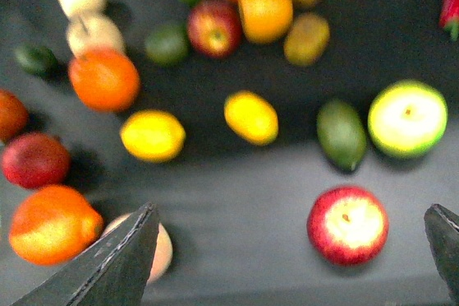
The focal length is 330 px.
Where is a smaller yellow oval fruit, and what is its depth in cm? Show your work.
Position in the image: (250, 117)
Edges: (239, 134), (264, 100)
Size in pixels = sqrt((264 - 239)**2 + (134 - 100)**2) = 42 px
Actual size ~ 5.7 cm
Depth = focal length * actual size / size in pixels = 330 * 5.7 / 42 = 44.8 cm
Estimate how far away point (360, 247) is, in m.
0.312
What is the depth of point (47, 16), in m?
0.654
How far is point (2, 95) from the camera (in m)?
0.526
